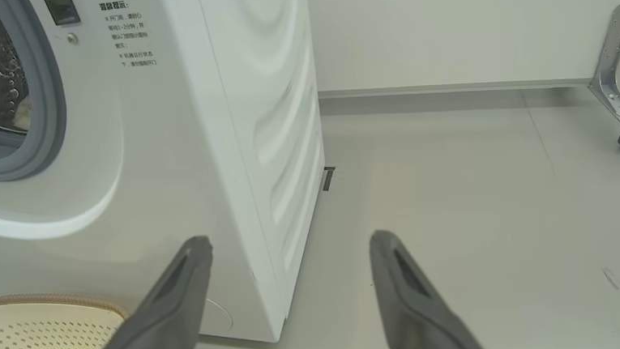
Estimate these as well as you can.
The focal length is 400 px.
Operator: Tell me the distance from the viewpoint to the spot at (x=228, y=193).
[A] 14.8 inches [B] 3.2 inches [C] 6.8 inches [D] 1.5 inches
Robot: A
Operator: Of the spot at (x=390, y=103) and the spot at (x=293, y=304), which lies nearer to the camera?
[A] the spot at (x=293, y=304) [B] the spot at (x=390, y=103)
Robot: A
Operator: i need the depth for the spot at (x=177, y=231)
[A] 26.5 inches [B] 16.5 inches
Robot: B
